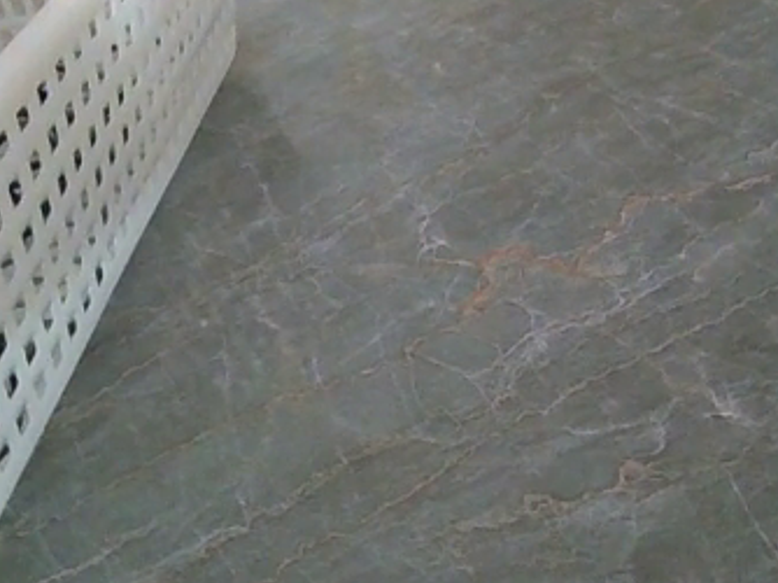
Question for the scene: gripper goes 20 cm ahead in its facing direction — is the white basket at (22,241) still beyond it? no
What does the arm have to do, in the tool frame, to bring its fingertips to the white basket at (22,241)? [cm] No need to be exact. Go 9 cm to the left, 3 cm down and 11 cm forward.
